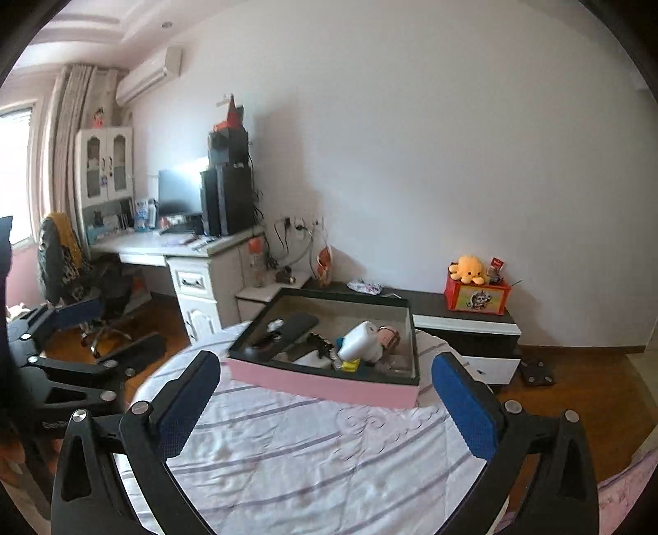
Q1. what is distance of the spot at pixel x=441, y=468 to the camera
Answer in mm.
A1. 210

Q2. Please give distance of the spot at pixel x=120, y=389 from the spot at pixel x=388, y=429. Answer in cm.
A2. 30.0

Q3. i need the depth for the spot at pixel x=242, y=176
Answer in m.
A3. 1.259

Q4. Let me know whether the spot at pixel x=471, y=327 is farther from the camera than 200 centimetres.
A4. no

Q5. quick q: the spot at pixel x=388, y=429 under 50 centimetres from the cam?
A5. yes

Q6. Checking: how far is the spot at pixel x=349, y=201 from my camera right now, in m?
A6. 1.326

